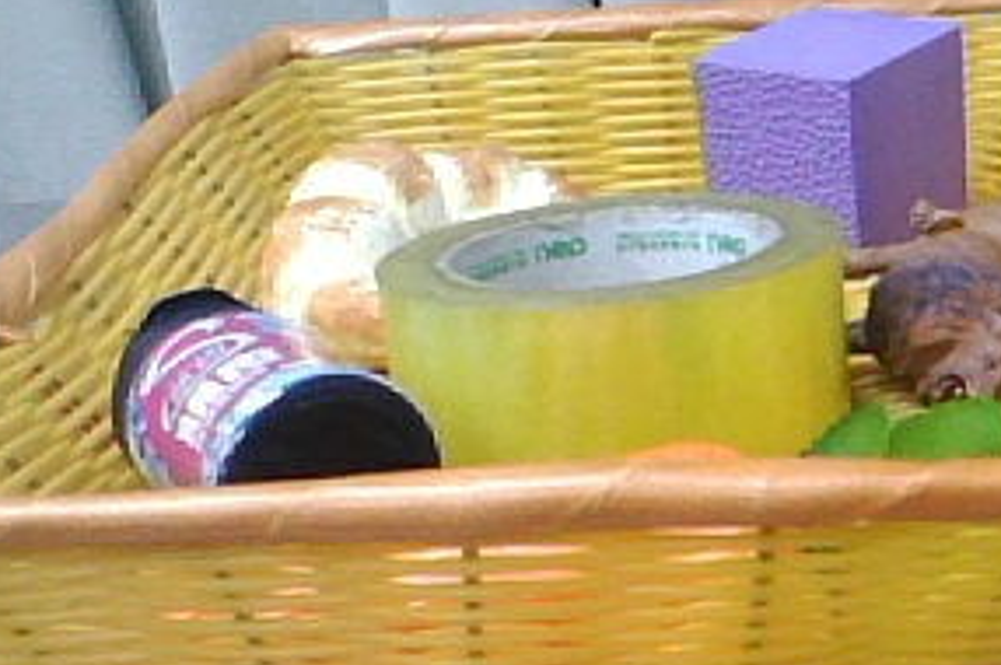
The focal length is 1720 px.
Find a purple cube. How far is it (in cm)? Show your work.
Pixel: (838, 117)
Opposite edges: (705, 127), (967, 127)
Apparent size = 967 - 705 = 262 px
Physical size ≈ 8.1 cm
Distance from the camera = focal length * physical size / apparent size = 1720 * 8.1 / 262 = 53.2 cm
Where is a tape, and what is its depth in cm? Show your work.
Pixel: (617, 323)
Opposite edges: (388, 334), (846, 320)
Apparent size = sqrt((846 - 388)^2 + (334 - 320)^2) = 458 px
Physical size ≈ 10.4 cm
Distance from the camera = focal length * physical size / apparent size = 1720 * 10.4 / 458 = 39.1 cm
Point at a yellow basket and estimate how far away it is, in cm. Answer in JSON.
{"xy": [495, 607], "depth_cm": 26.7}
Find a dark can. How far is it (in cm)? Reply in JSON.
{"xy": [246, 400], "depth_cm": 33.7}
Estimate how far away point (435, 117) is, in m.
0.588
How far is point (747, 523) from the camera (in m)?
0.254
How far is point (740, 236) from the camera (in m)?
0.429
